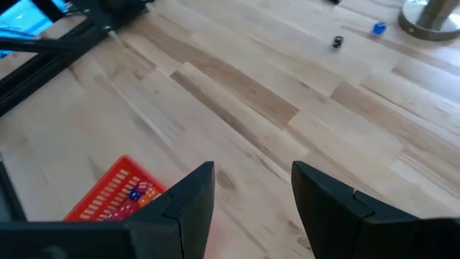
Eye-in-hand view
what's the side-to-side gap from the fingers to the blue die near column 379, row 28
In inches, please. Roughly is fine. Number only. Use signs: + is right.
9
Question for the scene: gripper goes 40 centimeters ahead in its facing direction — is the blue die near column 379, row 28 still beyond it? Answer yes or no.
no
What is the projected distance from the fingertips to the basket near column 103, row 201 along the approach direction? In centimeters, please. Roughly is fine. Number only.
16
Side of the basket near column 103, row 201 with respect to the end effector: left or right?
left
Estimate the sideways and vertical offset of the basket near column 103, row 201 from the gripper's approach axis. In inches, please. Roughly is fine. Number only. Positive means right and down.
-7, 6
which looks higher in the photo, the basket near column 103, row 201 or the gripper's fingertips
the gripper's fingertips
